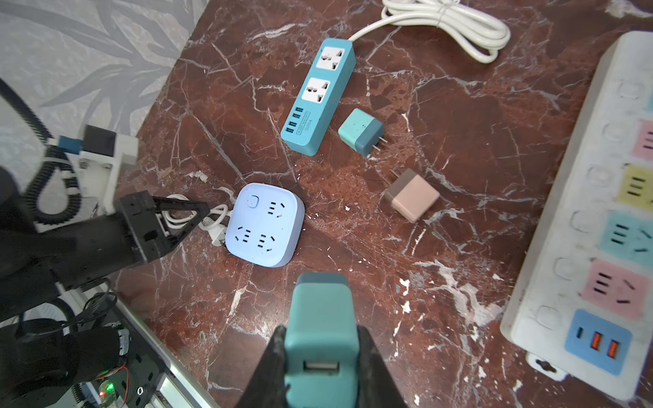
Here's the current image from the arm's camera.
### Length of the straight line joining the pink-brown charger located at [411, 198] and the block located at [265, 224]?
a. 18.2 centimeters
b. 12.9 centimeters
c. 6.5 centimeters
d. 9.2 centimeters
a.

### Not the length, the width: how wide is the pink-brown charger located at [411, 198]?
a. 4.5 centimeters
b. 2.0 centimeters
a.

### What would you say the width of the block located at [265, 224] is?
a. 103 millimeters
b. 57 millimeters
a.

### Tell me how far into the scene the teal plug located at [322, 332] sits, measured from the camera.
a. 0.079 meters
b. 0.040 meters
a.

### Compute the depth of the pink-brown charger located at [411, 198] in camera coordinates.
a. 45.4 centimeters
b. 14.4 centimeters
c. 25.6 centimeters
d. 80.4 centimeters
c.

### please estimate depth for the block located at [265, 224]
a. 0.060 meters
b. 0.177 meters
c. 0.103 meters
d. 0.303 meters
d.

